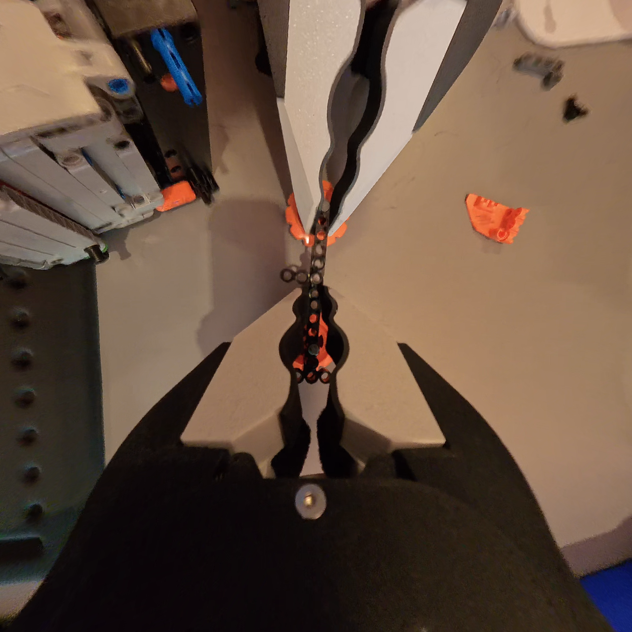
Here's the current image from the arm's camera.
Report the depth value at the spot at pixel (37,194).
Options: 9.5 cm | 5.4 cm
9.5 cm
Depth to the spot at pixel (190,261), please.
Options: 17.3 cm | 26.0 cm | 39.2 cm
17.3 cm
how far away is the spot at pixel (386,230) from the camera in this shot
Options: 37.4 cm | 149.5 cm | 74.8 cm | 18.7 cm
18.7 cm
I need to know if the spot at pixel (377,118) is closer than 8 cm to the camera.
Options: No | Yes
No
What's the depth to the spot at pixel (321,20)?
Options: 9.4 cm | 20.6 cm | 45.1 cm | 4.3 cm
9.4 cm
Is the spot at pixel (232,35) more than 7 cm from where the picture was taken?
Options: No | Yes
Yes
